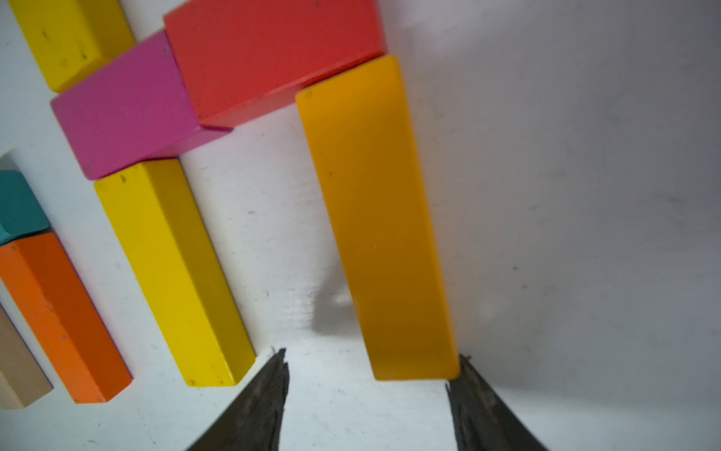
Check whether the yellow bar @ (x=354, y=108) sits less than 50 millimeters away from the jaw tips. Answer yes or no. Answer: no
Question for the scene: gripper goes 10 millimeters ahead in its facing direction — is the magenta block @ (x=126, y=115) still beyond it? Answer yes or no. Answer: yes
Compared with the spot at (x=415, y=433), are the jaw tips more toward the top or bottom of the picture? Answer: top
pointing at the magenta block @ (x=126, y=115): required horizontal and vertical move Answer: 85 millimeters to the left / 81 millimeters up
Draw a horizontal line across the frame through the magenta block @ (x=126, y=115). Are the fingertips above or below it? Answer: below
